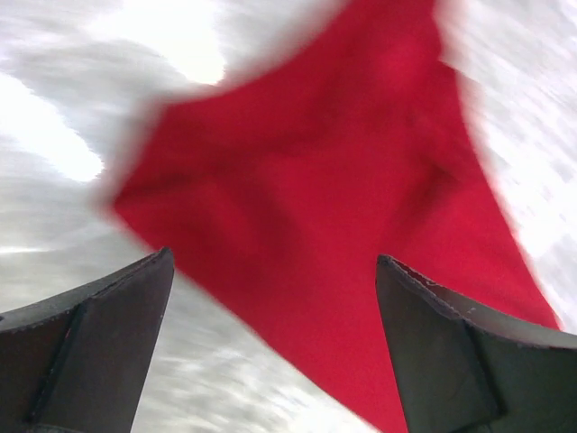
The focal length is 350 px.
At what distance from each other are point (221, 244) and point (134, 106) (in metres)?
0.103

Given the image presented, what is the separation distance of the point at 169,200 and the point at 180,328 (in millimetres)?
100

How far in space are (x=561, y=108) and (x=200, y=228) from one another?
329 mm

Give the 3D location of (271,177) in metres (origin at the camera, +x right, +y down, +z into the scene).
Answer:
(-0.011, -0.029, 0.245)

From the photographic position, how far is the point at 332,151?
253 mm

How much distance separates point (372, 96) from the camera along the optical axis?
9.75 inches

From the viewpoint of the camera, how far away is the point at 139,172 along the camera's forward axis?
215 millimetres

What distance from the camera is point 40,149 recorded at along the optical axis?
193 mm

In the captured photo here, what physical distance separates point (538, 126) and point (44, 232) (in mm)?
392

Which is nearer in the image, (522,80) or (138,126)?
(138,126)

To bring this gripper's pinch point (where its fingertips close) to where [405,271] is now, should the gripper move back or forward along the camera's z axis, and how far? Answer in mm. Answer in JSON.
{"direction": "back", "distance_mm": 30}

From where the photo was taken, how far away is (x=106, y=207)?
0.215 metres

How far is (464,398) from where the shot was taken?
74 mm

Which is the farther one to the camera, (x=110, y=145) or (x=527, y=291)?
(x=527, y=291)

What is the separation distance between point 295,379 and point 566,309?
0.358 m

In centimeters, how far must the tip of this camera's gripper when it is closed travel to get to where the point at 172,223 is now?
10.9

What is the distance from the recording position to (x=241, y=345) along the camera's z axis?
0.935 ft

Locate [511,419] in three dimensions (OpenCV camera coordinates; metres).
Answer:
(0.040, 0.036, 0.063)

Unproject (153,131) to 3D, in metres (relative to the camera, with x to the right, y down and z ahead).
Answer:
(-0.079, -0.052, 0.209)

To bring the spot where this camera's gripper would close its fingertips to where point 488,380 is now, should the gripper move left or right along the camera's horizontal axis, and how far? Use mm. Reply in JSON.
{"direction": "right", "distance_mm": 44}

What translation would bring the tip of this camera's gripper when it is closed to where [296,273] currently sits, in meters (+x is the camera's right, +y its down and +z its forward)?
(0.013, 0.026, 0.129)

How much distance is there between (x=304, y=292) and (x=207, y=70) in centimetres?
17.8

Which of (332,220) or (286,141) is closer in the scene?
(286,141)

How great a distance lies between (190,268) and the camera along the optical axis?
0.247 meters

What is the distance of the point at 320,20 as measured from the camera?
218 millimetres

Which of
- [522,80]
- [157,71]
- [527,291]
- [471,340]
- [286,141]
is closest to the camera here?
[471,340]

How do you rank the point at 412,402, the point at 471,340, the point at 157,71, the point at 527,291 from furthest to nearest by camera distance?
1. the point at 527,291
2. the point at 157,71
3. the point at 412,402
4. the point at 471,340
